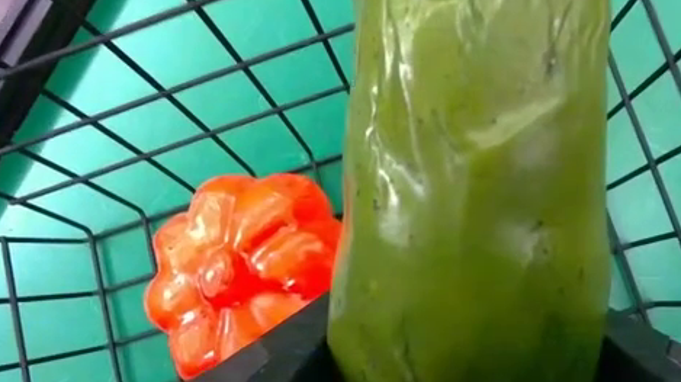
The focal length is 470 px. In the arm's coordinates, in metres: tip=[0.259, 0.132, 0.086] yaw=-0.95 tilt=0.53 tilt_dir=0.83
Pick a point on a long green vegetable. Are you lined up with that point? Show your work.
Long green vegetable: at (468, 228)
Going straight down, the gripper lands at: (449, 300)
Error right in the image ~ 0.004 m
Error up in the image ~ 0.009 m
Image right, in the arm's axes = (cos(yaw), sin(yaw)) = (cos(-0.95), sin(-0.95)) = (0.582, -0.813)
Image up, in the arm's axes = (-sin(yaw), cos(yaw)) = (0.813, 0.582)
Move = error right * image right + error up * image up = 0.004 * (0.582, -0.813) + 0.009 * (0.813, 0.582) = (0.010, 0.002) m
New position = tip + move = (0.259, 0.132) + (0.010, 0.002) = (0.269, 0.134) m
Length of the move = sqrt(0.010**2 + 0.002**2) = 0.010 m
Lined up (within 0.02 m)? 0.010 < 0.02, so yes
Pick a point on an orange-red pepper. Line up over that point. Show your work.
Orange-red pepper: at (235, 286)
Going straight down, the gripper lands at: (449, 300)
Error right in the image ~ -0.070 m
Error up in the image ~ 0.004 m
Image right, in the arm's axes = (cos(yaw), sin(yaw)) = (cos(-0.95), sin(-0.95)) = (0.582, -0.813)
Image up, in the arm's axes = (-sin(yaw), cos(yaw)) = (0.813, 0.582)
Move = error right * image right + error up * image up = -0.070 * (0.582, -0.813) + 0.004 * (0.813, 0.582) = (-0.037, 0.059) m
New position = tip + move = (0.259, 0.132) + (-0.037, 0.059) = (0.222, 0.191) m
Length of the move = sqrt((-0.037)**2 + 0.059**2) = 0.070 m
Lined up to begin with (within 0.02 m)? 0.070 >= 0.02, so no
